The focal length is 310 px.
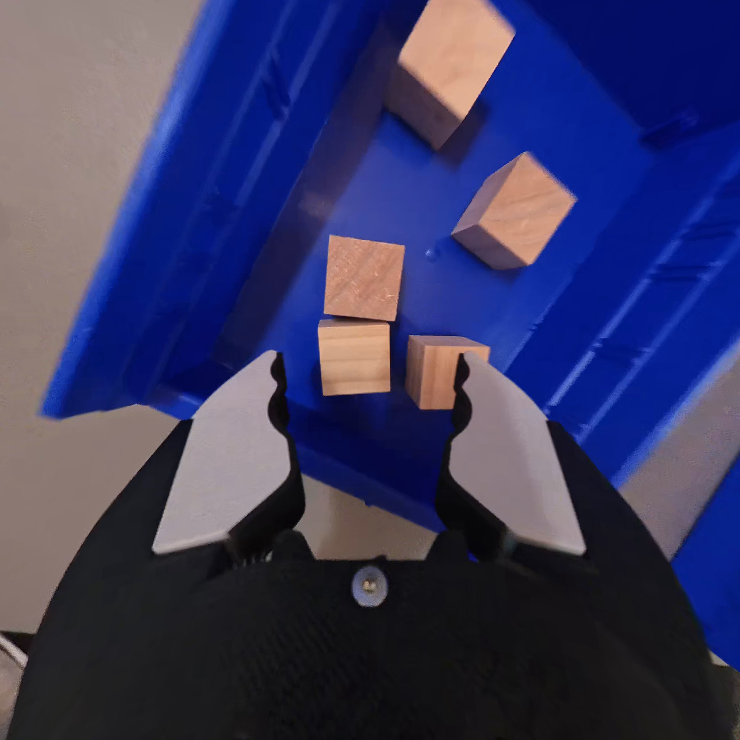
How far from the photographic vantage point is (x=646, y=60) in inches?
6.37

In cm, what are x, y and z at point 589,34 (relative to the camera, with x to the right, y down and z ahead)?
(11.7, -17.9, 16.5)

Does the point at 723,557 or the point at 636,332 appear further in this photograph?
the point at 723,557

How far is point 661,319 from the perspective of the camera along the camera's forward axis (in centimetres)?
15.3

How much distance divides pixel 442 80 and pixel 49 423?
29.5 centimetres

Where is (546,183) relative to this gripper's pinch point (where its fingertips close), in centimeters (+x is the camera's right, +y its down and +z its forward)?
(8.9, -8.7, 1.3)

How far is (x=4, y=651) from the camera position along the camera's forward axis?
288 mm

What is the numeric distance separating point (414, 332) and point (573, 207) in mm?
130

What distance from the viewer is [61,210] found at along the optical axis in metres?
0.169

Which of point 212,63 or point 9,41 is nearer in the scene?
point 212,63

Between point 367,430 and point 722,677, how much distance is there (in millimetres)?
1387

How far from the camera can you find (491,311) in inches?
8.42

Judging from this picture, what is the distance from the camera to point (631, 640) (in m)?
0.047

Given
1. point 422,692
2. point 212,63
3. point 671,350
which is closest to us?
point 422,692

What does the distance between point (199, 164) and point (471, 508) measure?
0.127 metres

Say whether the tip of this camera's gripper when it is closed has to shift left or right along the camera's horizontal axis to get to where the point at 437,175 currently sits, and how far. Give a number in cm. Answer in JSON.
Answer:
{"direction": "right", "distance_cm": 4.0}

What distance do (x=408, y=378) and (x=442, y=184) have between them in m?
0.121

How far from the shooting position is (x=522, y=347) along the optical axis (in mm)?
223

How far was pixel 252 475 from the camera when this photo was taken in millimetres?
73

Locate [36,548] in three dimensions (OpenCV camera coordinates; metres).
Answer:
(-0.236, 0.126, 0.219)

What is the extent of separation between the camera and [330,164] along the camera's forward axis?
0.177m

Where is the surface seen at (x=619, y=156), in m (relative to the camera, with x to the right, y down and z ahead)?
(0.157, -0.135, 0.196)

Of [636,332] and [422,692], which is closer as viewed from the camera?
[422,692]

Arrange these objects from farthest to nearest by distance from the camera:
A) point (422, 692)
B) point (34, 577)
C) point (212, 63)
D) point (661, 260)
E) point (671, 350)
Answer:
point (34, 577)
point (661, 260)
point (671, 350)
point (212, 63)
point (422, 692)

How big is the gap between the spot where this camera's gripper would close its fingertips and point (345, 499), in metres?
0.148

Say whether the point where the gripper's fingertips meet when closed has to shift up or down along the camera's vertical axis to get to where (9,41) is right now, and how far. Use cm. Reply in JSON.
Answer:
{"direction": "up", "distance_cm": 15.0}

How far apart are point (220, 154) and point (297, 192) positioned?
78 millimetres
